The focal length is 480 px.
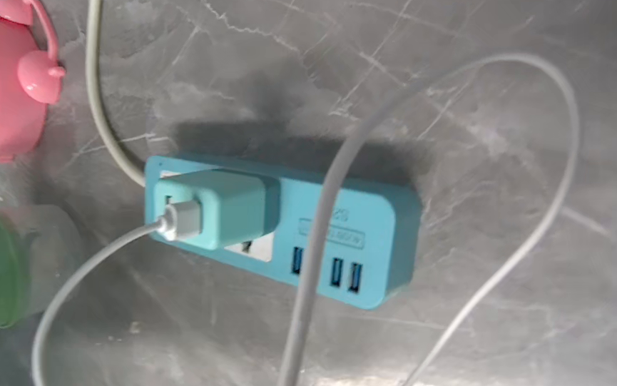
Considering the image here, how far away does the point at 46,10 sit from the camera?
14.49 inches

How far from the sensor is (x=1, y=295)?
0.32 m

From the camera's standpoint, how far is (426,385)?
0.24m

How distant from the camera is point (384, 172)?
24.0 centimetres

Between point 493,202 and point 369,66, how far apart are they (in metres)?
0.08

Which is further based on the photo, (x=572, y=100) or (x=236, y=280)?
(x=236, y=280)

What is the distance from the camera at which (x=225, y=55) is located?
0.929ft

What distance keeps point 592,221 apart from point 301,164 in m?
0.13

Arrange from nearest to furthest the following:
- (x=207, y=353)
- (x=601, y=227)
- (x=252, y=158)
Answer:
(x=601, y=227) < (x=252, y=158) < (x=207, y=353)

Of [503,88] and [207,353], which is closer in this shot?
[503,88]

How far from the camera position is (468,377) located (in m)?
0.23

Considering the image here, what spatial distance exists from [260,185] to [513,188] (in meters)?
0.11

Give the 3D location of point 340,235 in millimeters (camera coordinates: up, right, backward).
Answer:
(-18, 13, -217)

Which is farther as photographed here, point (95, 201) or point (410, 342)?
point (95, 201)

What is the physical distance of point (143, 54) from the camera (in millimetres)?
318

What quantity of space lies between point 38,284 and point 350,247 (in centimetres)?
26.2

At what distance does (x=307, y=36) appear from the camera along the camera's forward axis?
25.6 cm

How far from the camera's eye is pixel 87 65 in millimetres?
342

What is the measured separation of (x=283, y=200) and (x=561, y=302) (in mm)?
122

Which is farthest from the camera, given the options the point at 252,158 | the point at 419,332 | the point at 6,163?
the point at 6,163

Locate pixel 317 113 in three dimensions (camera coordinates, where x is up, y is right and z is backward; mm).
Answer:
(36, 3, -256)

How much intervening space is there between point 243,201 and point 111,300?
208 mm

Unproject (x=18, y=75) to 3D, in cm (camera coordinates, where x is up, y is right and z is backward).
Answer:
(8.4, -22.2, -35.5)
